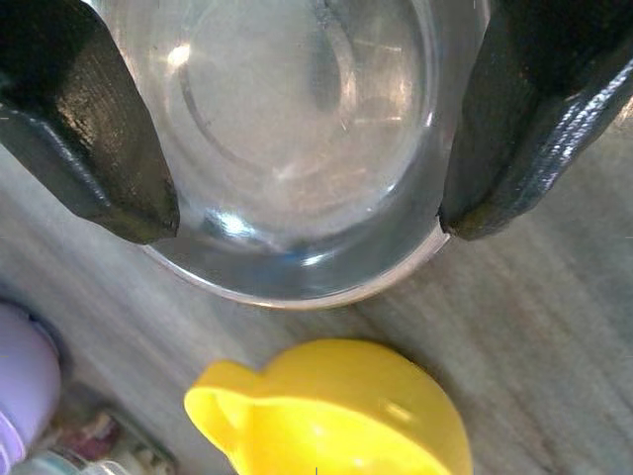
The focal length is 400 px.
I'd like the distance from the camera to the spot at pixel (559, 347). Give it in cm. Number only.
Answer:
15.6
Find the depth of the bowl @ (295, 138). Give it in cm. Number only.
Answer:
14.9
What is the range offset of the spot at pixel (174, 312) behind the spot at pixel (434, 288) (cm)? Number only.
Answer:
6.7
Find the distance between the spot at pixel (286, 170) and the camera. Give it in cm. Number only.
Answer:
15.5
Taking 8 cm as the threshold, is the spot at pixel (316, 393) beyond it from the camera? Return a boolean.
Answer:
True
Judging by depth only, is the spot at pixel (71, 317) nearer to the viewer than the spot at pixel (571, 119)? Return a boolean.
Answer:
False
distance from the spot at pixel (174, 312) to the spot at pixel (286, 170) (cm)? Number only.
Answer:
12.1
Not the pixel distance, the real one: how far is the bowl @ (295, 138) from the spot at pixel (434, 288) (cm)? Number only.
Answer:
8.1
